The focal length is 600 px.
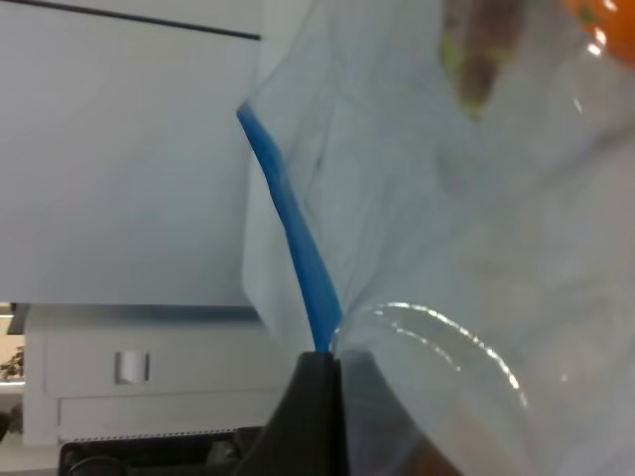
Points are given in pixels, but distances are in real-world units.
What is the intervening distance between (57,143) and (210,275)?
25.8 centimetres

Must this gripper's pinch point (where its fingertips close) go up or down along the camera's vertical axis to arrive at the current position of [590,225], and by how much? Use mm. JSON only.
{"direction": "up", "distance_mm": 37}

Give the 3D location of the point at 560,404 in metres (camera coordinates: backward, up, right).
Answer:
(-0.236, -0.063, 0.096)

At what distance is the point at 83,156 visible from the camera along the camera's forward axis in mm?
749

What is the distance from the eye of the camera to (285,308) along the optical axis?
2.046 ft

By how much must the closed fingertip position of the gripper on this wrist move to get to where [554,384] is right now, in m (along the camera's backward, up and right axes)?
(-0.120, -0.026, 0.090)

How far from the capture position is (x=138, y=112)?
2.456 feet

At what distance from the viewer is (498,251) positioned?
0.280 m

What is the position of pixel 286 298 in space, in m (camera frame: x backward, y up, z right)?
(-0.621, -0.059, -0.030)

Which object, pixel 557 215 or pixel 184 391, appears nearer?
pixel 557 215

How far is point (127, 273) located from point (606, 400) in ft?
2.265

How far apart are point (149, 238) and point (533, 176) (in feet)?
2.035

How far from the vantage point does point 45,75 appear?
0.713 metres

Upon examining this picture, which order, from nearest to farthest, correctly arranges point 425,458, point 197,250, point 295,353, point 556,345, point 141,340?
1. point 425,458
2. point 556,345
3. point 295,353
4. point 197,250
5. point 141,340

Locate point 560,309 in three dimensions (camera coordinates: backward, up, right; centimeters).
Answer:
(-24.4, -2.8, 9.9)

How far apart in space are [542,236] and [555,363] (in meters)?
0.054

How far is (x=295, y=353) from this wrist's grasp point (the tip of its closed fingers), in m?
0.474

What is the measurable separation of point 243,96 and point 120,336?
73.5 centimetres

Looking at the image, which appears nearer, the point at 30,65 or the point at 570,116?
the point at 570,116

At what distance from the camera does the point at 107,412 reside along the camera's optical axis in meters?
1.345

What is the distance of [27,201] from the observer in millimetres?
749

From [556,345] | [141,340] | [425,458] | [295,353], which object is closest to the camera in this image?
[425,458]

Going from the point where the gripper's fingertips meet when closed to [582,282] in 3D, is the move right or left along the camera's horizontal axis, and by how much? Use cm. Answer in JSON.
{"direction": "right", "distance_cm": 10.1}

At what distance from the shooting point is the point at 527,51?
0.908 feet

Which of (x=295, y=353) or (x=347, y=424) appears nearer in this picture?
(x=347, y=424)

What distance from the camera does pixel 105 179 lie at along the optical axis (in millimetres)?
764

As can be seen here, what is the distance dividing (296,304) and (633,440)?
1.316 feet
